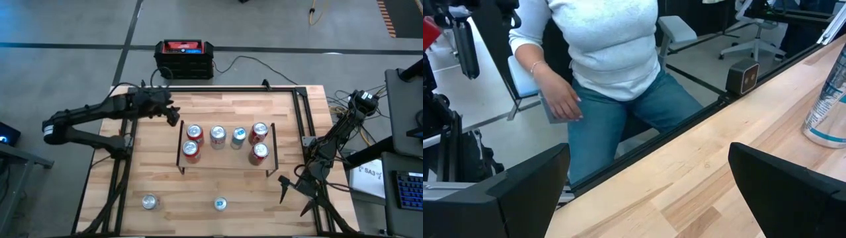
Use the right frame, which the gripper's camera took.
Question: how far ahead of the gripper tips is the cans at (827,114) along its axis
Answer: Approximately 14.0 cm.

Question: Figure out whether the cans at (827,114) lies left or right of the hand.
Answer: Right.

